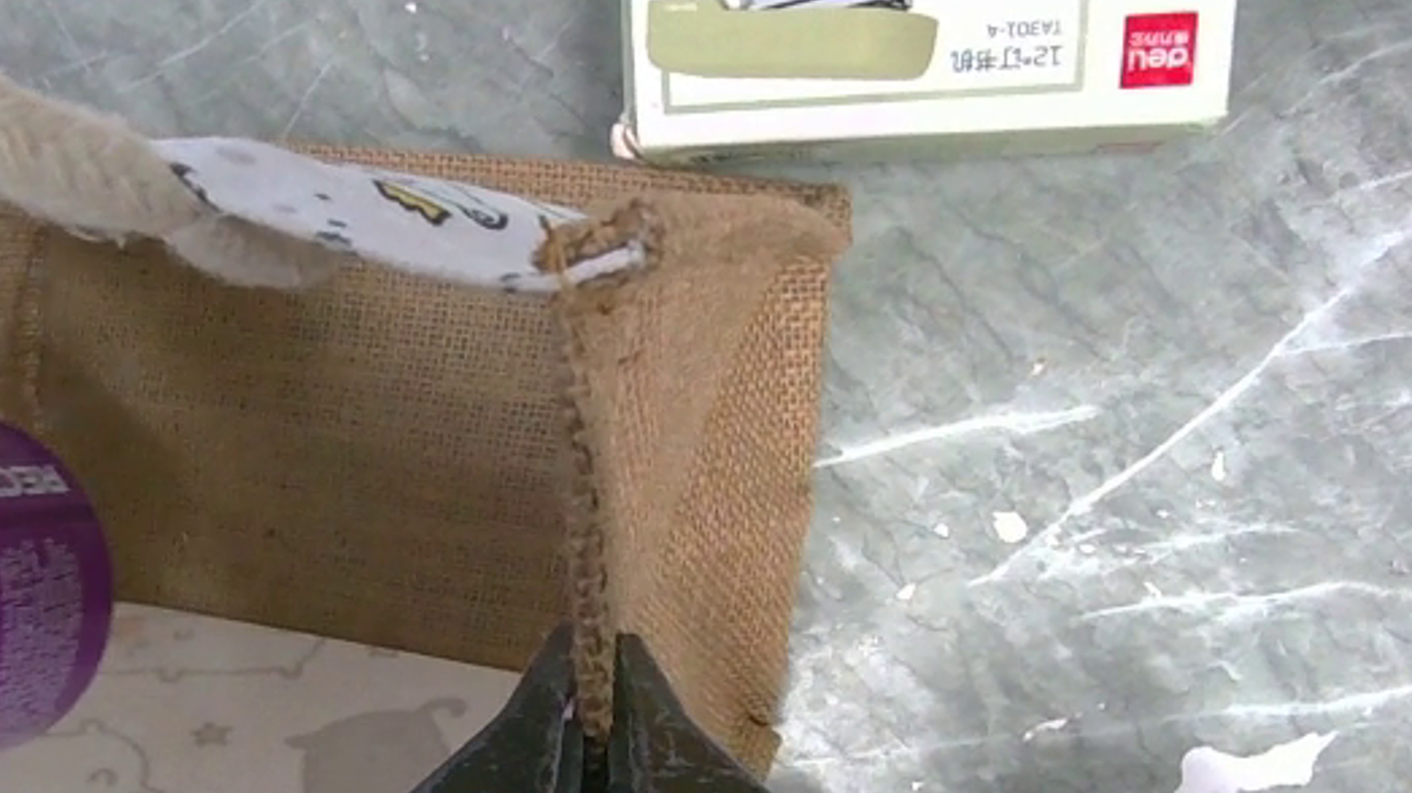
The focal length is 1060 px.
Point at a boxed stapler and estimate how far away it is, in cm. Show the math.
Position in the image: (822, 14)
Edge pixels: (625, 17), (1232, 17)
Size in the image = 1232 - 625 = 607 px
Physical size ≈ 11.1 cm
Depth = focal length × physical size / size in the image = 1060 × 11.1 / 607 = 19.4 cm
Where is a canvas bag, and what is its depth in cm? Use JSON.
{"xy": [438, 405], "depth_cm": 26.5}
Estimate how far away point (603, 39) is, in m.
0.245
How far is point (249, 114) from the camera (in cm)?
26.9
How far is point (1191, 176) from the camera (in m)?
0.224
